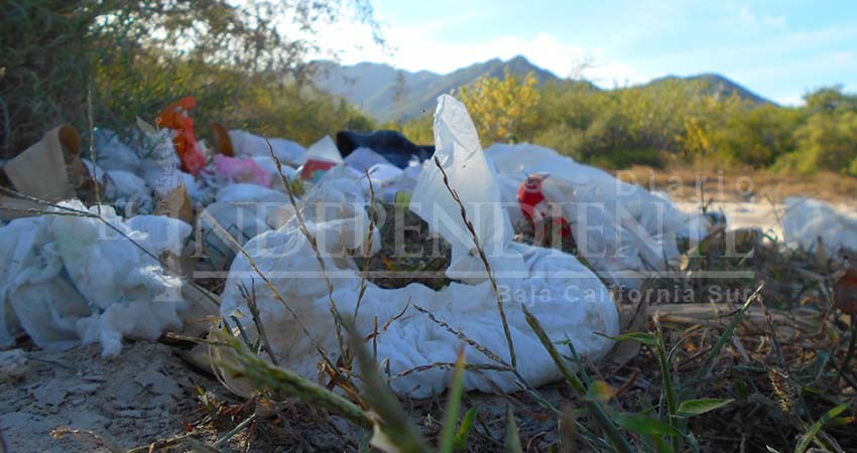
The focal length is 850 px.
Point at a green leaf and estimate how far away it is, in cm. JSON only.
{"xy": [644, 425], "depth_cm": 60.9}
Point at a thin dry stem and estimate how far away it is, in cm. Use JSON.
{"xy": [315, 250], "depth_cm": 70.6}
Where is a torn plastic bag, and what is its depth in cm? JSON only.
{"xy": [396, 308], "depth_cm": 96.1}
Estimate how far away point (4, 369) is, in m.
0.85
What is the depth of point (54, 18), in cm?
138.5
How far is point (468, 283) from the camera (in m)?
1.01
